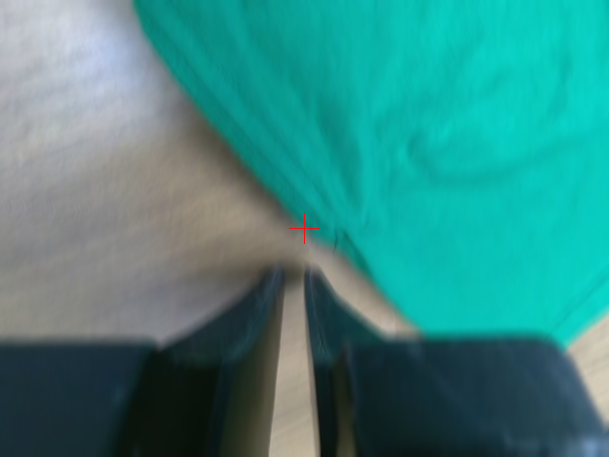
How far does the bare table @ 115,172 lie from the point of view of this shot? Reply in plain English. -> From the lens, the bare table @ 115,172 is about 4.7 inches away.
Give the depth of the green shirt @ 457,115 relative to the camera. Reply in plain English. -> Measured from the camera, the green shirt @ 457,115 is 5.4 inches away.
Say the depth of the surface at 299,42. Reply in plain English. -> Relative to the camera, the surface at 299,42 sits at a depth of 4.5 inches.
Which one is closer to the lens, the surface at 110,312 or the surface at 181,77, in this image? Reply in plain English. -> Comparing the surface at 110,312 and the surface at 181,77, the smaller distance from the camera belongs to the surface at 181,77.
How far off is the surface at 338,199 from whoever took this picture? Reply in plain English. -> The surface at 338,199 is at a depth of 5.4 inches.
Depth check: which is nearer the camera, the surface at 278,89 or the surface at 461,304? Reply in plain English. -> Of the two, the surface at 278,89 and the surface at 461,304, the one nearest the camera is the surface at 278,89.
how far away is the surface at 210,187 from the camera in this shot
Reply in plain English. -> The surface at 210,187 has a depth from the camera of 5.1 inches.
